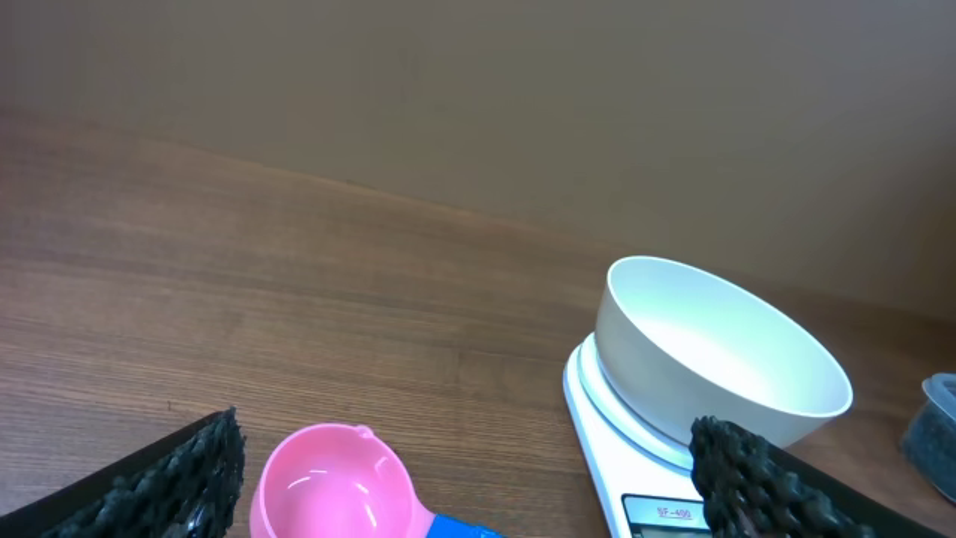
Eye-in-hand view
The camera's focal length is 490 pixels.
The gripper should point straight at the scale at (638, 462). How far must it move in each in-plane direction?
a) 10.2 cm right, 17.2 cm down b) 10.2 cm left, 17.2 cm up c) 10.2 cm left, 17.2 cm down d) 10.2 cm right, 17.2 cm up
a) 10.2 cm right, 17.2 cm down
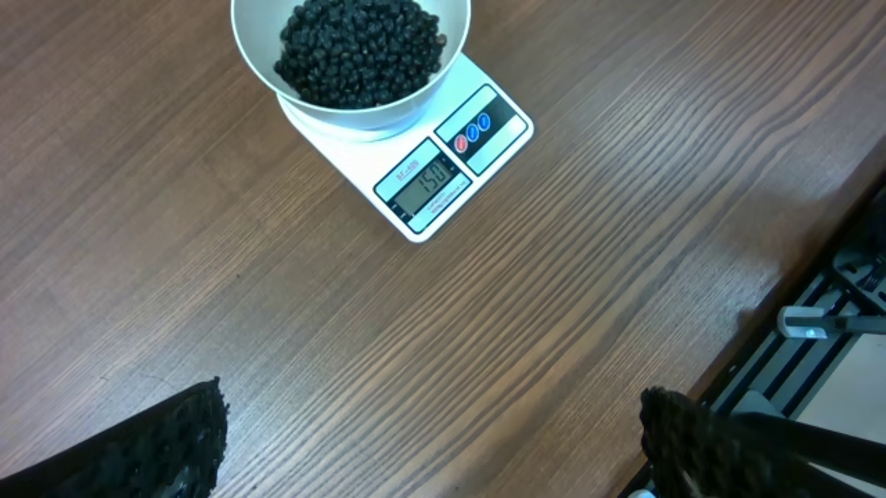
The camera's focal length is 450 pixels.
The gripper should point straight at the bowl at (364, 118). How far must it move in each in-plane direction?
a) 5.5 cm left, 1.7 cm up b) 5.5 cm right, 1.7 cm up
a) 5.5 cm left, 1.7 cm up
